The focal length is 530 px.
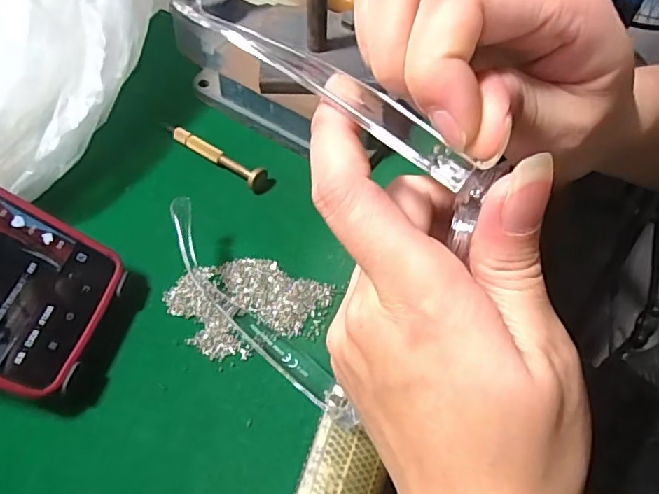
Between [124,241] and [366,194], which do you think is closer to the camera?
[366,194]

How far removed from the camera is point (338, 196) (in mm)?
143

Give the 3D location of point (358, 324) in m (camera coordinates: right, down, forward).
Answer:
(0.009, 0.022, 0.154)

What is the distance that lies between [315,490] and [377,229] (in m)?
0.156

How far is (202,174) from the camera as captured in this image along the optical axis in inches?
13.84

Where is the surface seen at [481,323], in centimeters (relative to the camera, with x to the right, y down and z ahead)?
(4.0, 2.0, 13.7)

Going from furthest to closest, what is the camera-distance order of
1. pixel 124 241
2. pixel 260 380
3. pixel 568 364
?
pixel 124 241 > pixel 260 380 > pixel 568 364

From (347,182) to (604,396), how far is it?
1.282ft

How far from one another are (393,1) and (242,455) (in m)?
0.210

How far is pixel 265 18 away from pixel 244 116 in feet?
0.244

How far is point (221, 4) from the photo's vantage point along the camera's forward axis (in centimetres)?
38.6

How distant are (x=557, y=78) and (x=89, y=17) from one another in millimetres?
279

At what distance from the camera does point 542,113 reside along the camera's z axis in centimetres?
15.9

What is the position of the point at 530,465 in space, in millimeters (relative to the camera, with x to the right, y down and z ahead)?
(53, 57, 138)

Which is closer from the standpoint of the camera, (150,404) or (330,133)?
(330,133)

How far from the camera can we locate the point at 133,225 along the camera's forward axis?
32.7cm

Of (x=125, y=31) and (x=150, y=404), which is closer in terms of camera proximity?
(x=150, y=404)

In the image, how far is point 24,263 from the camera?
259 millimetres

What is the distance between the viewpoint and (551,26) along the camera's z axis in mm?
143

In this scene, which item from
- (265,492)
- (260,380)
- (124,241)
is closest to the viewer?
(265,492)

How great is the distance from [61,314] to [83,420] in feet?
0.171

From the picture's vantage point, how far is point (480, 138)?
0.139 m

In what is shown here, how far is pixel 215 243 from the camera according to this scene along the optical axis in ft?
1.047
